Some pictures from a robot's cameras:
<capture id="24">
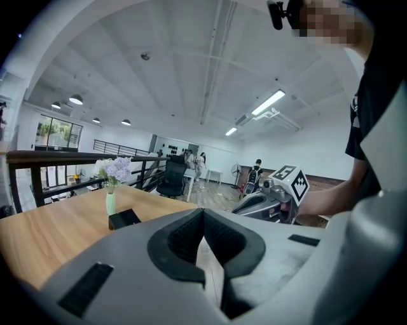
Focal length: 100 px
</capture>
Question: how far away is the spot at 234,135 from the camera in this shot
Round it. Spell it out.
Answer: five hundred fifty-three centimetres

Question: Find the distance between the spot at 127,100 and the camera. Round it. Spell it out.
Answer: three hundred fifty-six centimetres

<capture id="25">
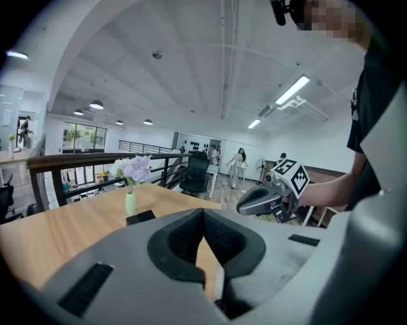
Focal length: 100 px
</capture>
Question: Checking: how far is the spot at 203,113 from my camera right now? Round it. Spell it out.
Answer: five hundred fifteen centimetres

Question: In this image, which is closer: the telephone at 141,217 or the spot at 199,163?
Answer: the telephone at 141,217

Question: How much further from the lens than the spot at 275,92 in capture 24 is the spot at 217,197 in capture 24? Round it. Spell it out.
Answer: one hundred ninety-one centimetres

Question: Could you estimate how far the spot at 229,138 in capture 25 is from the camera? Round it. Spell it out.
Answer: five hundred twenty-nine centimetres

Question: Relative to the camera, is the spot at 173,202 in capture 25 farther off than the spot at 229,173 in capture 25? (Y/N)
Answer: N

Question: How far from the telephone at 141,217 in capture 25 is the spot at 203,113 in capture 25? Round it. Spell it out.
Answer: five hundred seventy centimetres

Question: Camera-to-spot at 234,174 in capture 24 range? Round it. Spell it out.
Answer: five hundred sixty-eight centimetres

